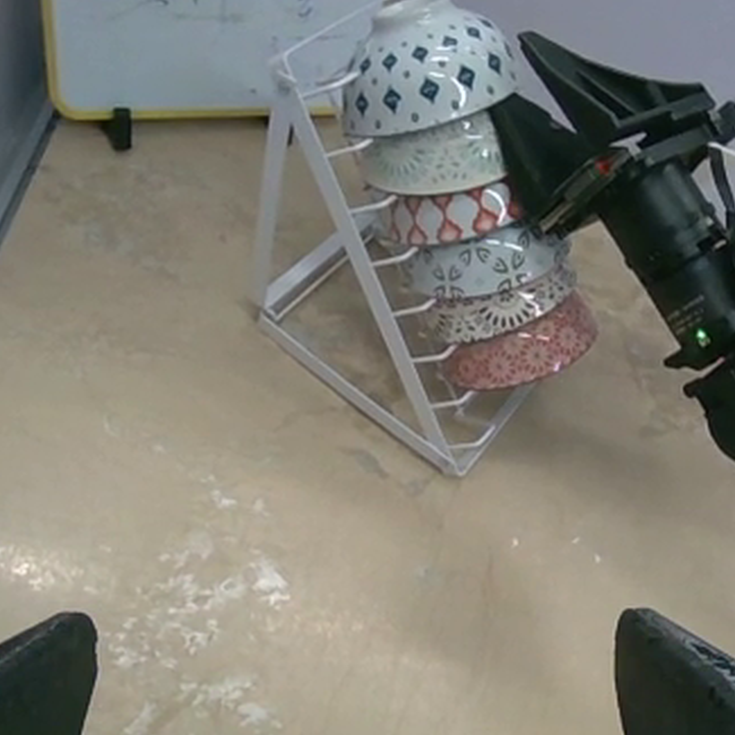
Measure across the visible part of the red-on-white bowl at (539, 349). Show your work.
True size ≈ 10.5 cm
Opposite edges: (457, 384), (594, 319)
Size in pixels = √((594 − 457)² + (384 − 319)²) = 152 px
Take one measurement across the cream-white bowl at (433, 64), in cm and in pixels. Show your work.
True size ≈ 7.2 cm
Opposite edges: (403, 1), (437, 123)
Size in pixels = √((437 − 403)² + (123 − 1)²) = 127 px
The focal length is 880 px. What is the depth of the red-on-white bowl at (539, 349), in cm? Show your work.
Depth = focal length × true size / size in pixels = 880 × 10.5 / 152 = 60.8 cm
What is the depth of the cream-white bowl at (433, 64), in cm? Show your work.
Depth = focal length × true size / size in pixels = 880 × 7.2 / 127 = 49.9 cm
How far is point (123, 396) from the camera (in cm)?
59.8
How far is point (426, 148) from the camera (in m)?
0.528
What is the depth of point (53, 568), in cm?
52.5
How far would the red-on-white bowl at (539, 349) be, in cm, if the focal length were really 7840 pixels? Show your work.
Depth = focal length × true size / size in pixels = 7840 × 10.5 / 152 = 541.6 cm
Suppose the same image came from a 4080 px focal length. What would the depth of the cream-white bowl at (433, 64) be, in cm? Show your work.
Depth = focal length × true size / size in pixels = 4080 × 7.2 / 127 = 231.3 cm
